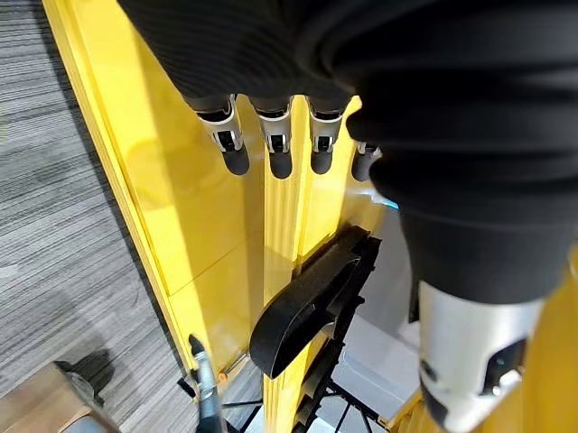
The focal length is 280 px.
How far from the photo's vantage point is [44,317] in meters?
0.647

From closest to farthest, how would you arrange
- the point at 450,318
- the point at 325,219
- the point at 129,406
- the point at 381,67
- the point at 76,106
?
the point at 381,67
the point at 450,318
the point at 325,219
the point at 76,106
the point at 129,406

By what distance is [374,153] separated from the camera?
17.4 centimetres

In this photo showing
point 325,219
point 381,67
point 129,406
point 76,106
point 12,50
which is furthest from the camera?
point 129,406

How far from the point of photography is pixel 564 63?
0.143ft

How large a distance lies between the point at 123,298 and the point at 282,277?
0.673 metres

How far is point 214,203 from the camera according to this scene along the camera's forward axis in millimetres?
686

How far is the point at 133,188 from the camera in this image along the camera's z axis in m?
0.496

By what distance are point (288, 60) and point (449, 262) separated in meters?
0.065

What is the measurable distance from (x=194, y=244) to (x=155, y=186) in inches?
7.71

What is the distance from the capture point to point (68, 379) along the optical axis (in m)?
0.701

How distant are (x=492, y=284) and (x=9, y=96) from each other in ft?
2.179

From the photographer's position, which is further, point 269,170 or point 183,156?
point 183,156

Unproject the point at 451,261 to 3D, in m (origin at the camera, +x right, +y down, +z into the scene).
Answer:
(0.037, 0.007, 0.069)

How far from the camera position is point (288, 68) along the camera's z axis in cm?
7.7

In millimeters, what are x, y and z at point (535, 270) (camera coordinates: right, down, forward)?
(53, 8, 64)

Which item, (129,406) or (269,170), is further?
(129,406)

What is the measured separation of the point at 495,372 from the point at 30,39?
67.7cm

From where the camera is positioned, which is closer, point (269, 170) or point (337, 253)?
point (269, 170)

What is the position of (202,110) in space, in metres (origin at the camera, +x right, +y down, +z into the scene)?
(-0.040, -0.052, 0.121)

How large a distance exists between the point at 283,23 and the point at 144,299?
0.961m

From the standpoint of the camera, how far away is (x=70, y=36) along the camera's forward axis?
1.133 ft

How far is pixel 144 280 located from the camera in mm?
839
